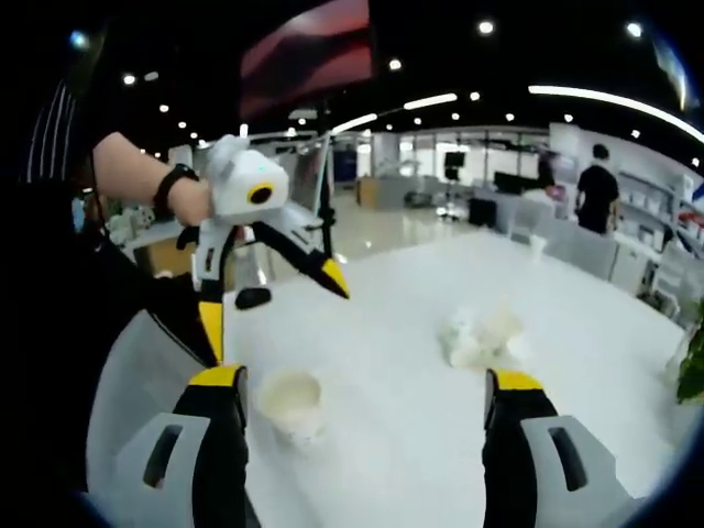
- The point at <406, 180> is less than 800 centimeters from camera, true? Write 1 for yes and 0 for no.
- 1
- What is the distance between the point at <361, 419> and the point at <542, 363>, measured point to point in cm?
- 34.3 centimeters.
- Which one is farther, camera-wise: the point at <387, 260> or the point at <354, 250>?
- The point at <354, 250>.
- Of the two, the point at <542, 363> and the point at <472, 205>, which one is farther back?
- The point at <472, 205>.
